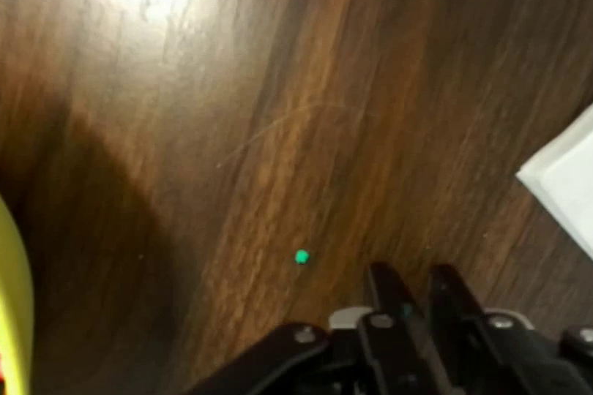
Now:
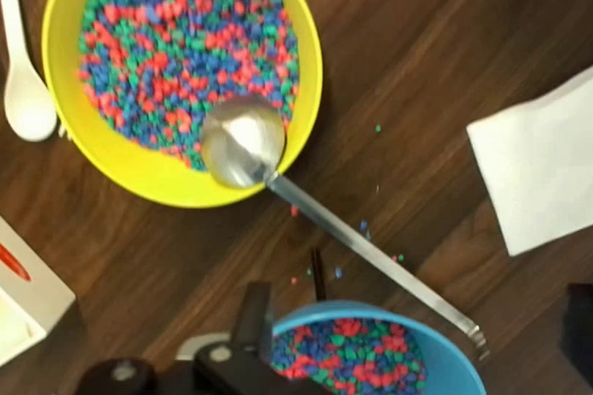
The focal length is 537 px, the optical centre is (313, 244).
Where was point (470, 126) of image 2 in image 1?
[526, 172]
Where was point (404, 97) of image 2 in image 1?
[332, 164]
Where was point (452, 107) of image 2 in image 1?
[457, 149]
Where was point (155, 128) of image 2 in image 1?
out of view
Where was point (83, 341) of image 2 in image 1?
out of view
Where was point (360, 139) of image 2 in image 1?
[271, 295]
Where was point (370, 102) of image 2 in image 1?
[256, 207]
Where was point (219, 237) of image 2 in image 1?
out of view
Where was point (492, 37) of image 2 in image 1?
out of view
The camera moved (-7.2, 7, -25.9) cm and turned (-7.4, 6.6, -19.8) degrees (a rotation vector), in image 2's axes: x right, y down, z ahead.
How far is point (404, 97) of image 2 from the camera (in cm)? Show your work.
Match in image 1: (332, 164)
Lens distortion: small
With the camera's turn undone = (332, 164) rotated by (7.4, -6.6, 19.8) degrees = (310, 94)
Disparity in x = 310 - 404 = -94 px
Pixels from centre = 310 - 313 = -3 px
Depth = (focal length * move right - pixels from centre * move ahead) / disparity = (537 * (-7.2) - (-3) * (-25.9)) / (-94) = (-3866.4 - 77.7) / (-94) = -3944.1 / (-94) = 42.0 cm
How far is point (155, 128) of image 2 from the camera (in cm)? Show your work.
Match in image 1: out of view, so can't triangulate
Estimated depth ≈ 39.7 cm
